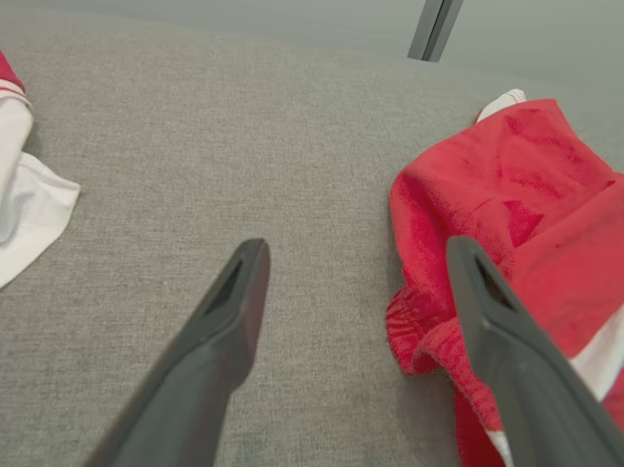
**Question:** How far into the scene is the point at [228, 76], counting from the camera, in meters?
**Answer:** Somewhere near 0.342 m.

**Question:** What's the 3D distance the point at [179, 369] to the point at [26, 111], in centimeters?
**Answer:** Around 22.2 cm.

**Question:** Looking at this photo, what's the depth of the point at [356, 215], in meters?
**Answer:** It's 0.254 m away.

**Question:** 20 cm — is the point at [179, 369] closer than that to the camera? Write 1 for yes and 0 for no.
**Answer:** 1

